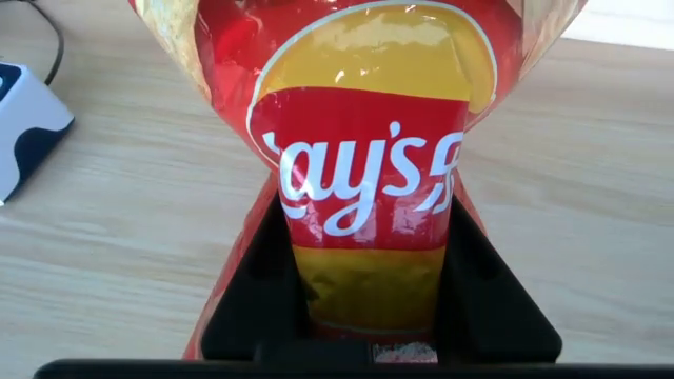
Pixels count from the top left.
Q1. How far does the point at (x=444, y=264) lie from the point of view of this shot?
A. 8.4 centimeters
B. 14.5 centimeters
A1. A.

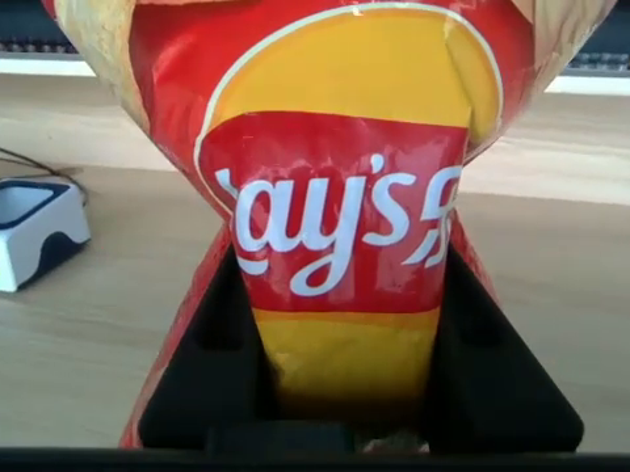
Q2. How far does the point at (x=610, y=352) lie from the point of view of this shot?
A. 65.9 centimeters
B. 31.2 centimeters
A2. B.

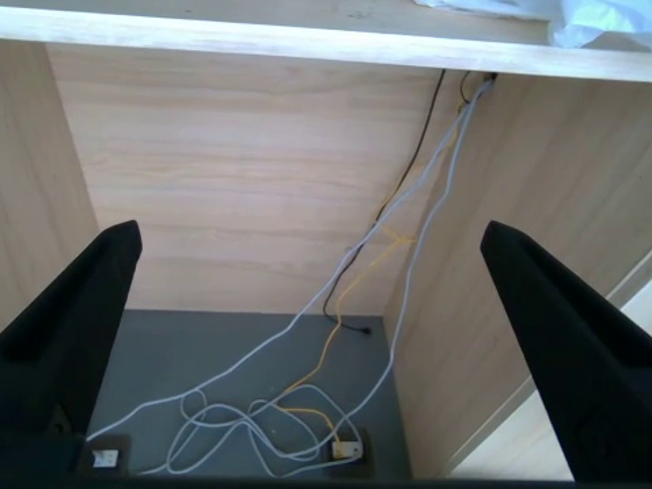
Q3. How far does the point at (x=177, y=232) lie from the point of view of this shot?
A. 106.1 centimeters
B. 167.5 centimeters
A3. A.

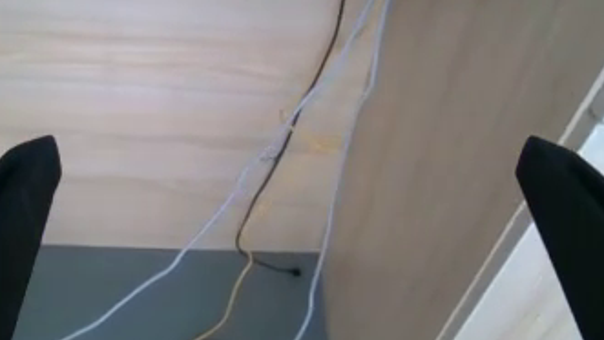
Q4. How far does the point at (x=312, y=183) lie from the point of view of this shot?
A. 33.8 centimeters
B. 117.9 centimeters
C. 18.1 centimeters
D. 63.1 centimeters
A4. B.

